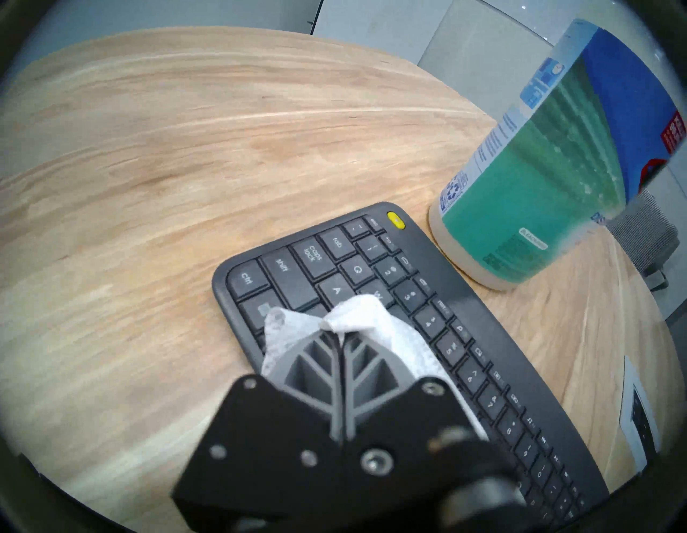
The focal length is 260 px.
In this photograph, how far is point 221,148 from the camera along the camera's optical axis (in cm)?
18.9

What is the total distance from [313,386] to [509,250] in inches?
6.42

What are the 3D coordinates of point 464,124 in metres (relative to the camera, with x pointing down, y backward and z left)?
(-0.255, -0.463, -0.236)

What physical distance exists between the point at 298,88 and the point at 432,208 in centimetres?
21.9

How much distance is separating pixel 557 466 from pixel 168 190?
11.42 inches

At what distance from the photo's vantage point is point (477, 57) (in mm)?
1895

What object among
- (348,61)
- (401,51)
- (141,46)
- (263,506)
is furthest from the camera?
(401,51)

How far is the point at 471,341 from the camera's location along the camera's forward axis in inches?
5.68

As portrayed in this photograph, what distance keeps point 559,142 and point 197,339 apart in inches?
8.39

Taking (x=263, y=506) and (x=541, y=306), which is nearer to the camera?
(x=263, y=506)

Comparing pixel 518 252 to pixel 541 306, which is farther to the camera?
pixel 541 306

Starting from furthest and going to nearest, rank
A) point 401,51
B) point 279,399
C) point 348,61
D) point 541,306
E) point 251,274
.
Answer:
point 401,51
point 348,61
point 541,306
point 251,274
point 279,399

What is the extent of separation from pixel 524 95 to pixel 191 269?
226 millimetres

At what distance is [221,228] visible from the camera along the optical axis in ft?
0.49

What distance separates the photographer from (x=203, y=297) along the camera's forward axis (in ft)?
0.41

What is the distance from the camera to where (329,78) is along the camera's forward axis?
35.3 centimetres

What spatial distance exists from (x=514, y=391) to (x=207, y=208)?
212mm

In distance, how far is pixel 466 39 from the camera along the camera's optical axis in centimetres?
187.8

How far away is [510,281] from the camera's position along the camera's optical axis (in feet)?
0.63

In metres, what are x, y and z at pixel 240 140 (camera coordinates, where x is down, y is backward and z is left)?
(-0.096, -0.202, 0.080)

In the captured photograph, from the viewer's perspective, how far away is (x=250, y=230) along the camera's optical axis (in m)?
0.16

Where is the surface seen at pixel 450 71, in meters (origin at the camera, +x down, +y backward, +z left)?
(-1.682, -2.094, -0.994)

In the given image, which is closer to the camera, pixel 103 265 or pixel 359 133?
pixel 103 265
